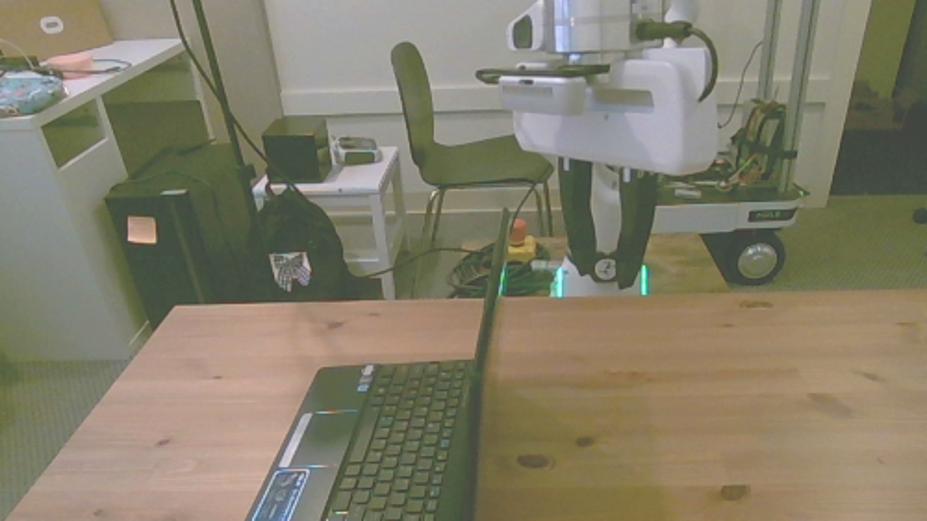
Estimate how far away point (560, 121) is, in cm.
57.3
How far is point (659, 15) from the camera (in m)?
0.502
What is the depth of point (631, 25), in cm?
49.1
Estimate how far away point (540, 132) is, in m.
0.599
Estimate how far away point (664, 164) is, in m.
0.491
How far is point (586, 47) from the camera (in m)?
0.498
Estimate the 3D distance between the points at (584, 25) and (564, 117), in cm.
8.5
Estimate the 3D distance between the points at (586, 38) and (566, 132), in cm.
8.6
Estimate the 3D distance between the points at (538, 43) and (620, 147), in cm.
10.0
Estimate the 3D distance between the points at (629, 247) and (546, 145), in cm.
11.6
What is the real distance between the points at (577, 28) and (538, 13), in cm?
4.6
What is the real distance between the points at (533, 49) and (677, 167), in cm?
15.7
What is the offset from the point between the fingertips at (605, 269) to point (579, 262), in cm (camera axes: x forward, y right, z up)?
1.8, -2.0, 0.8
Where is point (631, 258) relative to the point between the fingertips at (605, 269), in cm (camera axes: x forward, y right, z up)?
-4.1, 1.4, 0.4
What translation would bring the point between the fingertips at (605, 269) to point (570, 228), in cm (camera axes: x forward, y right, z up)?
0.7, -2.9, 3.5
